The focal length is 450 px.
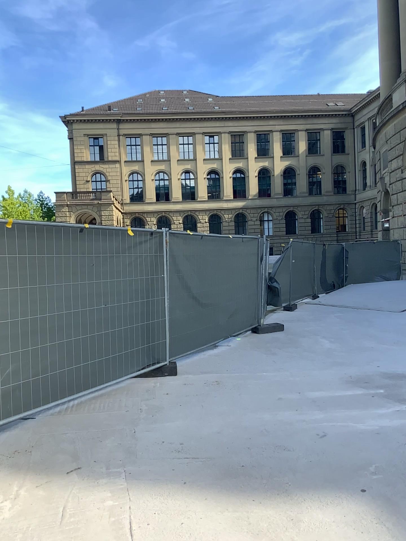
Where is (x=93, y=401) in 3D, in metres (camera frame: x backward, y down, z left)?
(-4.86, 1.48, 1.18)

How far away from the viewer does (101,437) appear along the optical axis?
3941mm

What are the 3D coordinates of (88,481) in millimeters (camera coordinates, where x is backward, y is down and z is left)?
(-3184, 1540, 802)

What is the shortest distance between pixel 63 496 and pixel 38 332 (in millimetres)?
1967

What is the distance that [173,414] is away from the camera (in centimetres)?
448

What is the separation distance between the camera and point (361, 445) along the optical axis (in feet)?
12.2

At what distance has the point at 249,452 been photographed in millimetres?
3617

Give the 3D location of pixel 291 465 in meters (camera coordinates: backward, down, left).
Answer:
(-3.39, 1.51, -0.68)

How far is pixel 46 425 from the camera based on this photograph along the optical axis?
13.8ft

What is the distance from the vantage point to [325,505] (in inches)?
113

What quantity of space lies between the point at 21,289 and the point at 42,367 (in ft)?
2.70

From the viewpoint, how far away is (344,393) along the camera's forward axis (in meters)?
4.97

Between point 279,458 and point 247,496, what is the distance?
605 millimetres

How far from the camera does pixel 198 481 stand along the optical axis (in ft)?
10.4

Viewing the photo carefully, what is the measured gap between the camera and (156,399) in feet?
16.1
